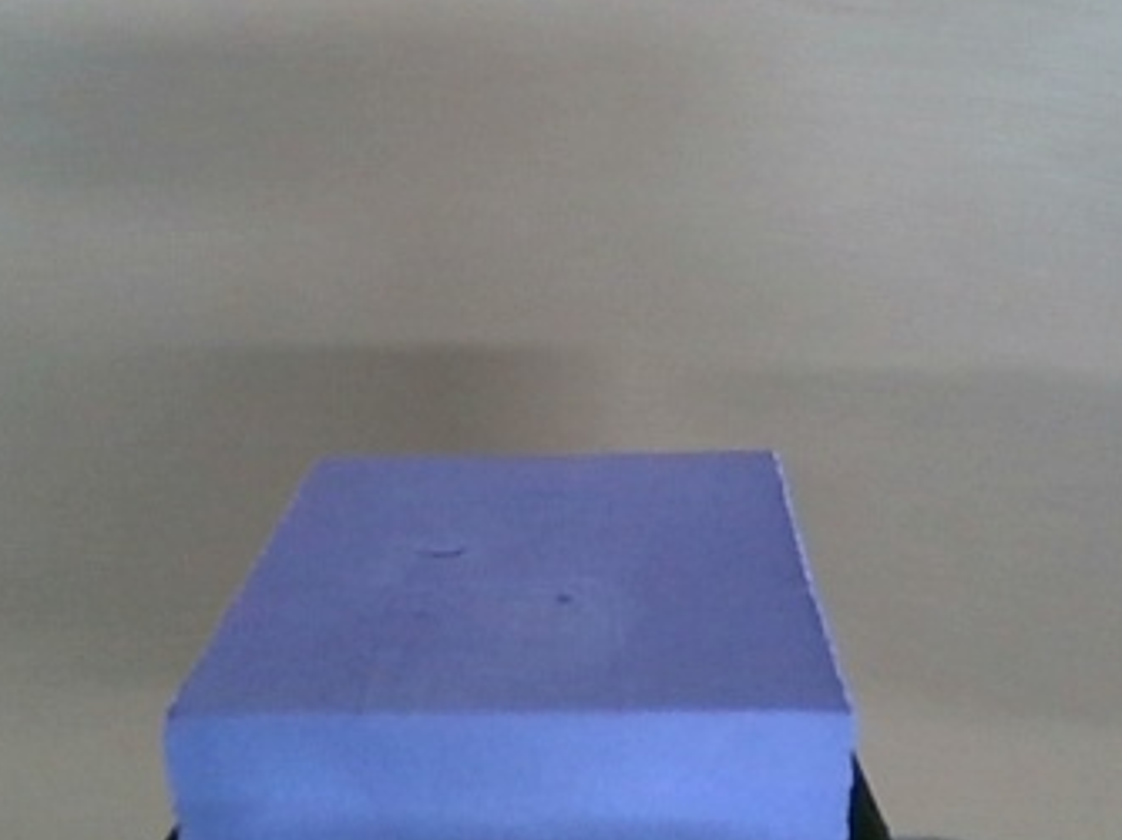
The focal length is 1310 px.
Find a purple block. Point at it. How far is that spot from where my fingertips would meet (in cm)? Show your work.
Where the fingertips would meet: pixel (544, 764), depth: about 16.4 cm
Purple block: pixel (512, 724), depth: about 11.1 cm
Ahead = object depth - fingertip depth = 11.1 - 16.4 = -5.3 cm
Right of the fingertips: about 0.1 cm
Down from the fingertips: about -2.3 cm
Distance = sqrt(ahead^2 + right^2 + down^2) = sqrt((-5.3)^2 + 0.1^2 + (-2.3)^2) = 5.8 cm
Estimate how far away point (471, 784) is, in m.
0.11
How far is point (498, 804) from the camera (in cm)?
11.3
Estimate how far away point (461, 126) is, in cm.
24.1
